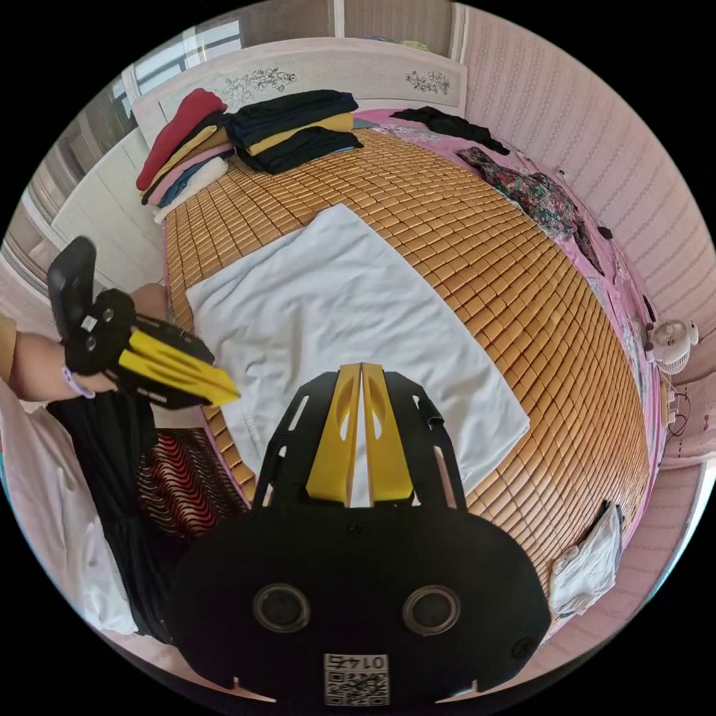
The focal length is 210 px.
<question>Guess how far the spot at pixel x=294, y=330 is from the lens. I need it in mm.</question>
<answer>280 mm from the camera.</answer>
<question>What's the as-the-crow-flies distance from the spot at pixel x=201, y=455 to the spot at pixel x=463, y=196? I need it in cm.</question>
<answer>Just about 94.1 cm.</answer>
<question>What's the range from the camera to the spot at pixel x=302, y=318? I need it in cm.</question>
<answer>Somewhere near 28.4 cm.</answer>
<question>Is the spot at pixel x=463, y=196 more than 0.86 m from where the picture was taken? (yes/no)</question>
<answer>no</answer>
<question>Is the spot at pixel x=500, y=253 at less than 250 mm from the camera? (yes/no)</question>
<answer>no</answer>
